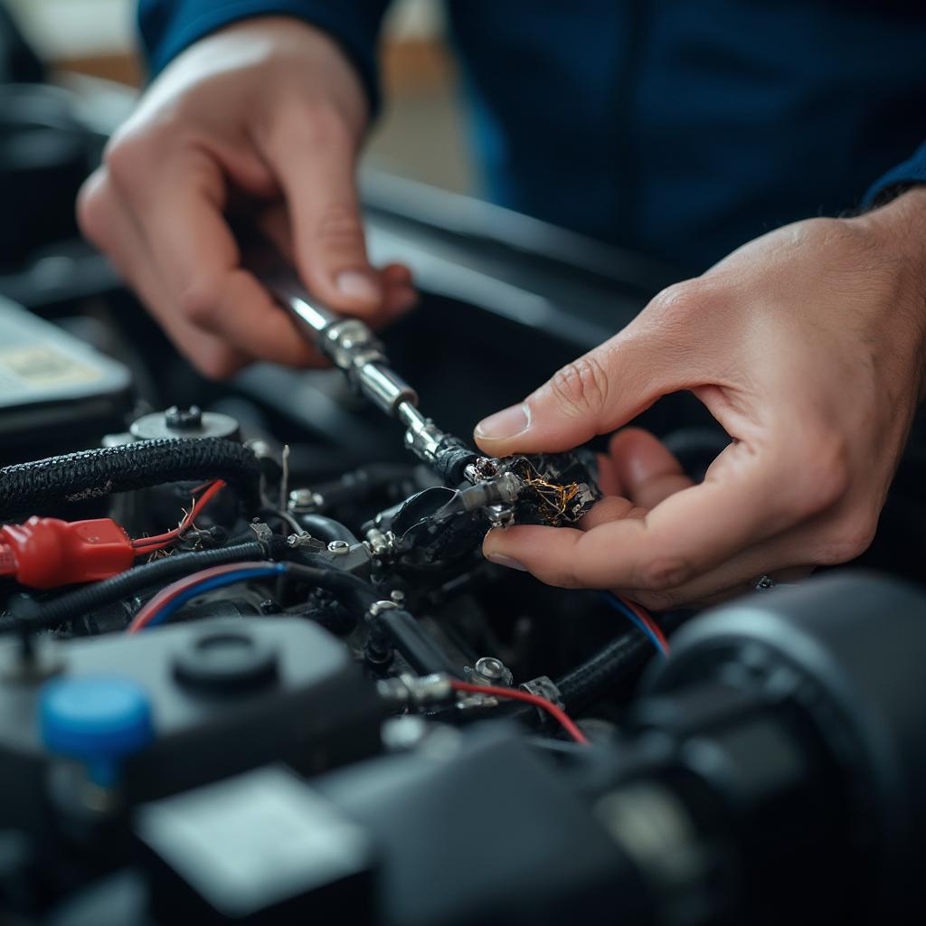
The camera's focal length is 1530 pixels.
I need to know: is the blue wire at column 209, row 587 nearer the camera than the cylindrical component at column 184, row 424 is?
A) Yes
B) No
A

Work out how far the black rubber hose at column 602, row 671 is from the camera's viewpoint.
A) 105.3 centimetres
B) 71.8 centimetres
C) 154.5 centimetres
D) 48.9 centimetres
D

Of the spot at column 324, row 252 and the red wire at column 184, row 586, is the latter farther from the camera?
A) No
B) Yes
A

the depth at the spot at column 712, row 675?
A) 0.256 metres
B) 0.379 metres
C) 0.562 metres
B

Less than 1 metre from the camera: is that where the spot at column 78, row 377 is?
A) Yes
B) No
A

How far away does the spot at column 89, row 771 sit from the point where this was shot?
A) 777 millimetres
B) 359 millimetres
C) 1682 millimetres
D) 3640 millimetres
B

